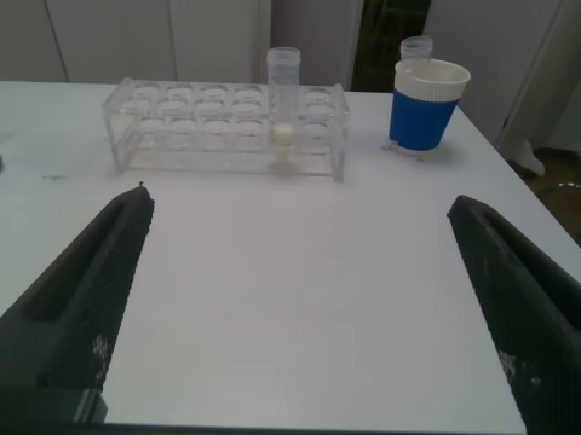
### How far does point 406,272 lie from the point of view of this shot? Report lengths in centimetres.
32.1 cm or so.

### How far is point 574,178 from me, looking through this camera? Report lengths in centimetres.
175.5 cm from the camera.

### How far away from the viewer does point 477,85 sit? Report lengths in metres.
The depth is 1.520 m.

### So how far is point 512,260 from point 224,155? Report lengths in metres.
The distance is about 0.360 m.

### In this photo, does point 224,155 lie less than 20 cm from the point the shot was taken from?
No.

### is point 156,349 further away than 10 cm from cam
Yes.

